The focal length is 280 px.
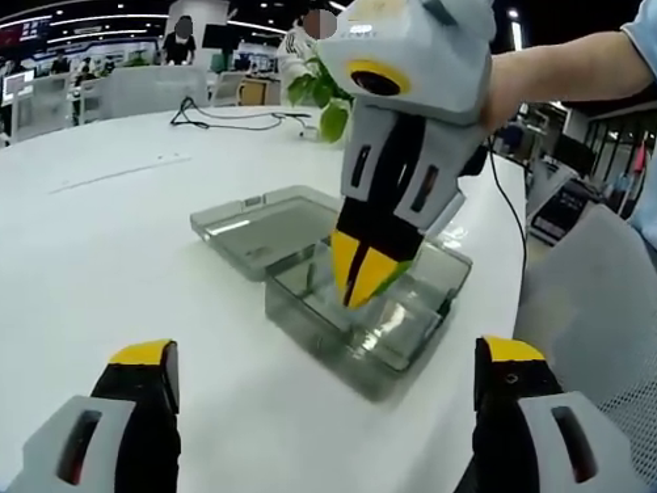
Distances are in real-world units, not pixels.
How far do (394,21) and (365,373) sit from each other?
203mm

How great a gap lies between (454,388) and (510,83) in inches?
8.64

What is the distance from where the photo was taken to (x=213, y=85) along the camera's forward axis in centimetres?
236.4

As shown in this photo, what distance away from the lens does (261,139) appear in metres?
0.637

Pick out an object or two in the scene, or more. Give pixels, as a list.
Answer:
- box (415, 362)

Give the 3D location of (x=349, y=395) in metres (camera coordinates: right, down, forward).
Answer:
(0.014, 0.100, 0.166)

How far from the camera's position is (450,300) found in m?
0.199

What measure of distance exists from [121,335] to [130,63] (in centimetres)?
325.4

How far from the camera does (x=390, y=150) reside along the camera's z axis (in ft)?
0.503

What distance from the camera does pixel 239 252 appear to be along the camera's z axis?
22.6 centimetres

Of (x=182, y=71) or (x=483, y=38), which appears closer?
(x=483, y=38)

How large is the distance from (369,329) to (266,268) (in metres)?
0.096

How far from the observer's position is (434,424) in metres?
0.152

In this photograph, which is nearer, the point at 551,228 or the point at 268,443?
the point at 268,443

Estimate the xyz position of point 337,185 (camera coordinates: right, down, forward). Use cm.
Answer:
(1.6, -10.4, 46.5)

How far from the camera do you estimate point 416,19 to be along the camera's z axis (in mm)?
72

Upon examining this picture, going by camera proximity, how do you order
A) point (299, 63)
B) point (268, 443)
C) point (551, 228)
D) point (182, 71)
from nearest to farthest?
point (268, 443) < point (182, 71) < point (299, 63) < point (551, 228)

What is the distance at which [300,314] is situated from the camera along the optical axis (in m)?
0.171
